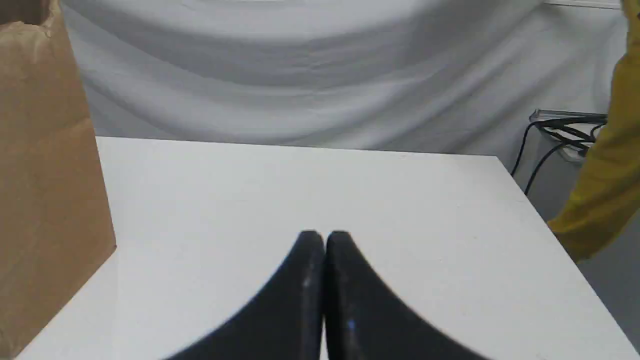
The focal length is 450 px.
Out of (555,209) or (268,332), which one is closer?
(268,332)

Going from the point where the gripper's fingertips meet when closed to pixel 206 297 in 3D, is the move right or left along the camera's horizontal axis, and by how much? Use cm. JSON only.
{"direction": "left", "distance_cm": 10.6}

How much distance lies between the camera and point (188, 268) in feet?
1.459

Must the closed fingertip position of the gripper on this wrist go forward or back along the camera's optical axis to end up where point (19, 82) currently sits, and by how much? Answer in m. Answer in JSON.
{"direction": "forward", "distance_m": 0.197}

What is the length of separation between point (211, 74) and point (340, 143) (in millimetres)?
419

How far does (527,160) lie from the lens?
4.179 feet

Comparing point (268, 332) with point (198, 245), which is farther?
point (198, 245)

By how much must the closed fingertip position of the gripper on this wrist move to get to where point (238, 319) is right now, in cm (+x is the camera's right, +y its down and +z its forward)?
(-1.4, -0.4, -4.8)

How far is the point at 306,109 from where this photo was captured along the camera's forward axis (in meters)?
1.297

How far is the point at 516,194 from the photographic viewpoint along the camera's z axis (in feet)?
2.009

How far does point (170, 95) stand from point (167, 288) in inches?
37.69

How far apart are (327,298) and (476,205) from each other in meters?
0.520

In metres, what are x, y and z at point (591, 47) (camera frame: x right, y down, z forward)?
(0.695, -0.284, 1.196)

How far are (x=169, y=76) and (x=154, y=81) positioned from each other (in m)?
0.049

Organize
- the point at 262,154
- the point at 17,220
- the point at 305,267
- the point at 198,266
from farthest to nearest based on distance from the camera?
1. the point at 262,154
2. the point at 198,266
3. the point at 17,220
4. the point at 305,267

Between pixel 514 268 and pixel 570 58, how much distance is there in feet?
3.117

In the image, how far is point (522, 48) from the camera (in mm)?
1204

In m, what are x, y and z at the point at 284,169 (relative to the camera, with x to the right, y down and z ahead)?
(-0.057, 0.018, 0.642)

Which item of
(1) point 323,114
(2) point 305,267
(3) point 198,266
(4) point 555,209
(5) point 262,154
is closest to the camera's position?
(2) point 305,267

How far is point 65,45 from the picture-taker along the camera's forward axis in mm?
361

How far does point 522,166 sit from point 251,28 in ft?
2.755

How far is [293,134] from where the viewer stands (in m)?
1.339

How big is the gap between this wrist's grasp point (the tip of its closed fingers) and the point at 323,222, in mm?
408

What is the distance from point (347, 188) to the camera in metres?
0.603

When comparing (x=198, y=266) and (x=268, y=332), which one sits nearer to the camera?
(x=268, y=332)

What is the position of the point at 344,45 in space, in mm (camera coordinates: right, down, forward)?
(52, -290, 1190)

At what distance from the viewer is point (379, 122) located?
1.318 meters
